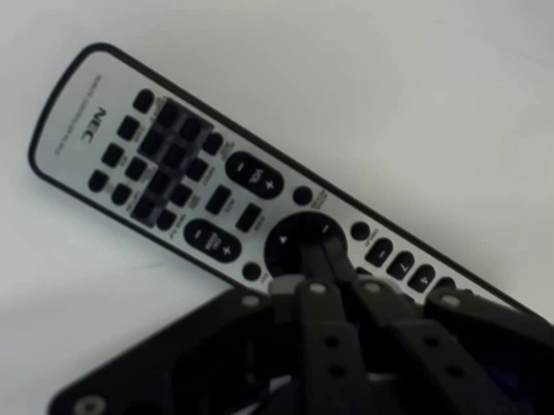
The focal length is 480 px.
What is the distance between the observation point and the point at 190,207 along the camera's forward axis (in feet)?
0.530

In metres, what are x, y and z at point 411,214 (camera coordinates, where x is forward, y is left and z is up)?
(0.203, -0.055, -0.003)

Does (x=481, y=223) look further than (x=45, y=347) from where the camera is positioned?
Yes

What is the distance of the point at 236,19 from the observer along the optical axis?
0.177 metres

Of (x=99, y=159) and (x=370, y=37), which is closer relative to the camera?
(x=99, y=159)

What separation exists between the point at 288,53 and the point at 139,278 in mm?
104

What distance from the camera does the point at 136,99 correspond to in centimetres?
15.1

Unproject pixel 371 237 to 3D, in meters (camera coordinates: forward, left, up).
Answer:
(0.176, -0.033, -0.011)

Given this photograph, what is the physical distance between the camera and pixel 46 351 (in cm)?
18.0

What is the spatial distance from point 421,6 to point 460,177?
69 millimetres

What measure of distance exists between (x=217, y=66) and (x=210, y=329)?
0.352 feet

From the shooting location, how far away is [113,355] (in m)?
0.186

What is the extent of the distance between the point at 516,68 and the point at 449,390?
160mm

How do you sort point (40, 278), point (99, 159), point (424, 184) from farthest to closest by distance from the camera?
point (424, 184) → point (40, 278) → point (99, 159)

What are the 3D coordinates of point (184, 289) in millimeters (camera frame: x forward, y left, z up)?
(188, 37, -33)

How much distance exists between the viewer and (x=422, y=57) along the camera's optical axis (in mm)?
194

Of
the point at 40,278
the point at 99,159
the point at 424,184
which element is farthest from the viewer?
the point at 424,184

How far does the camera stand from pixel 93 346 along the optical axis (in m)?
0.184

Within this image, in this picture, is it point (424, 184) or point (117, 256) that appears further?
point (424, 184)

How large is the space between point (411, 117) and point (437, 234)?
0.162 feet

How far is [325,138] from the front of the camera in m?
0.191

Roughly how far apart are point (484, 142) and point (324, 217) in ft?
0.267

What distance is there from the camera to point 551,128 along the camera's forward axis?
21.0 centimetres
